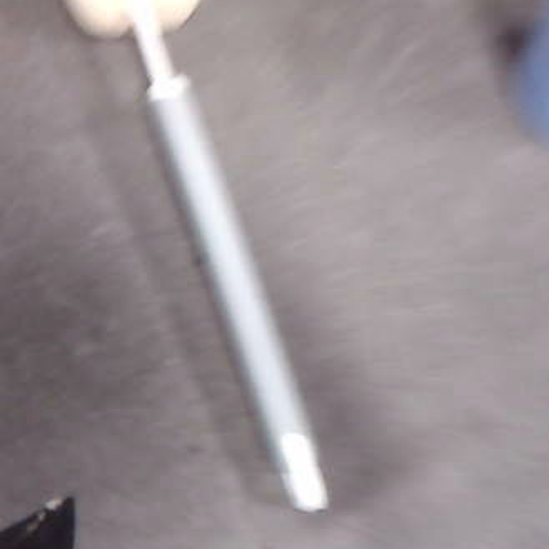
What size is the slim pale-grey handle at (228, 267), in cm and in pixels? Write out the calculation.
Real span ≈ 16.8 cm
Edge pixels: (161, 81), (316, 508)
Span in pixels = √((316 − 161)² + (508 − 81)²) = 454 px
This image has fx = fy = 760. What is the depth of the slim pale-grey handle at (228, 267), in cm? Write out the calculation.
Distance = focal length × real span / span in pixels = 760 × 16.8 / 454 = 28.1 cm
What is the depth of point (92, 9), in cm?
27.2
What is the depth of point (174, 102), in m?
0.28
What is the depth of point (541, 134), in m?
0.34
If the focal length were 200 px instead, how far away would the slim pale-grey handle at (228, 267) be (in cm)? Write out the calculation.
Distance = focal length × real span / span in pixels = 200 × 16.8 / 454 = 7.4 cm
